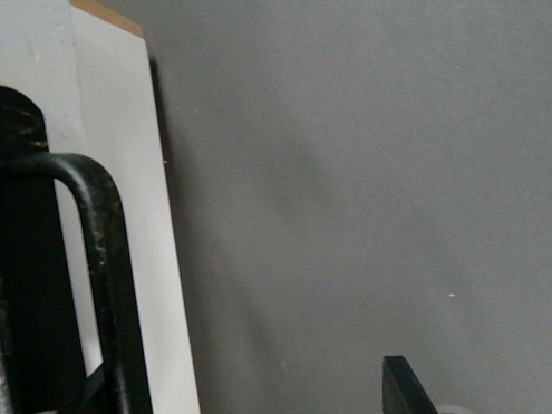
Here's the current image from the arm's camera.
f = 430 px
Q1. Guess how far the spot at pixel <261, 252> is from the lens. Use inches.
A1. 10.9 inches

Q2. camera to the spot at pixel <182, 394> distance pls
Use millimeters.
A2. 274 millimeters

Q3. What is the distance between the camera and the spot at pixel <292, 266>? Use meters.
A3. 0.273 meters

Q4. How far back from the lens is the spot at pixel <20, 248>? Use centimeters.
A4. 13.7 centimeters

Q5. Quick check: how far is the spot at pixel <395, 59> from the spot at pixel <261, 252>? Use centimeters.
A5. 14.0 centimeters

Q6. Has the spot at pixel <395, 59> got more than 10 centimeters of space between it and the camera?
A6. yes

